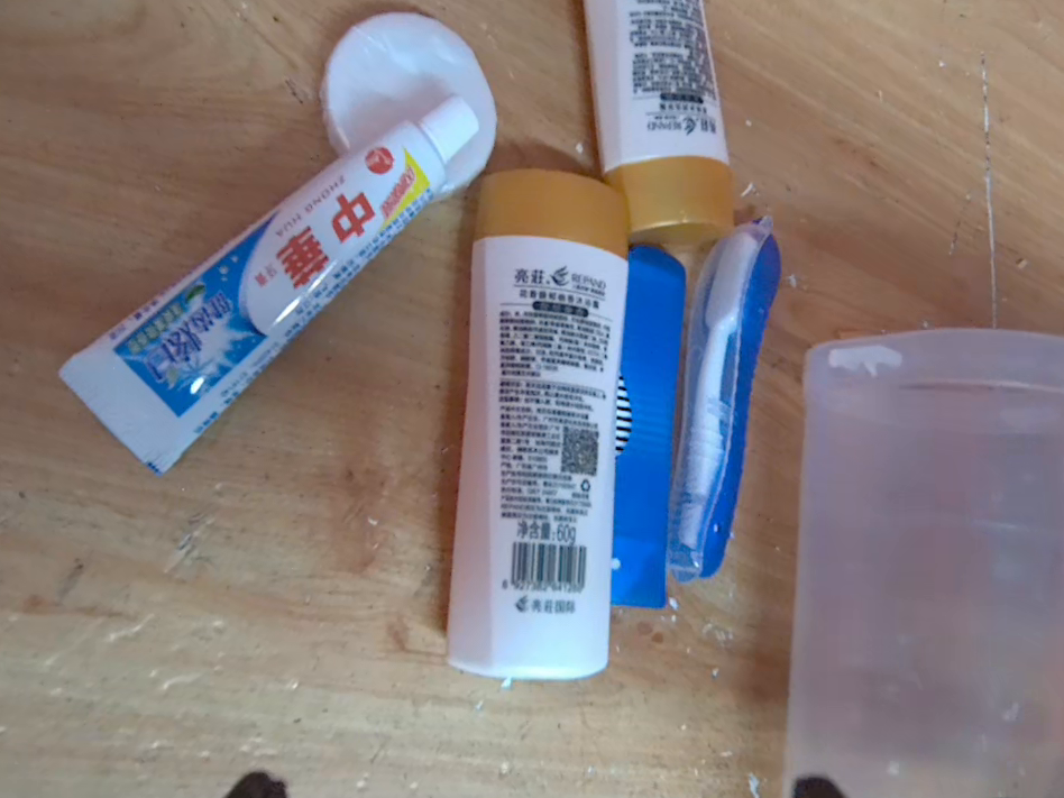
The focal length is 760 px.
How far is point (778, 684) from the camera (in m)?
0.232
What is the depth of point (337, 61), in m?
0.187
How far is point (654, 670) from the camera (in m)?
0.215
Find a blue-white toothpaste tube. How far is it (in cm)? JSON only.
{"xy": [162, 375], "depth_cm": 16.2}
